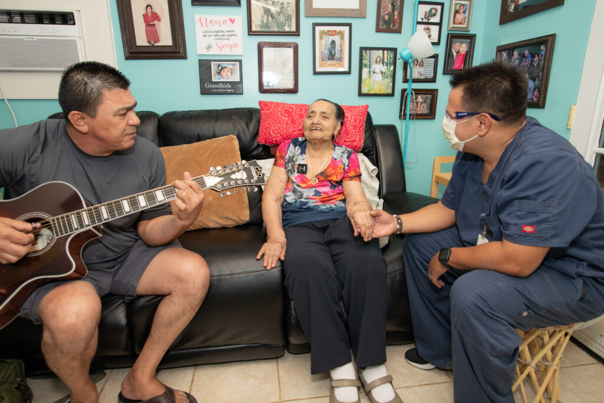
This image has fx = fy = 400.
**Question:** Judging from the image, how far is the white face mask at (451, 132) from the eyeglasses at (472, 112)?
Options: 0.3 ft | 0.6 ft | 0.8 ft | 0.4 ft
**Answer:** 0.3 ft

**Question:** Find the depth of the gray shorts.
Options: 34.7 ft | 4.5 ft | 8.9 ft | 17.6 ft
**Answer:** 4.5 ft

**Question:** Camera-to-eyeglasses range?
Options: 4.0 ft | 7.9 ft
**Answer:** 4.0 ft

**Question:** How far into the scene is the framed family photo at (531, 65), counting from the camera?
Options: 4.1 ft | 6.5 ft | 10.2 ft
**Answer:** 6.5 ft

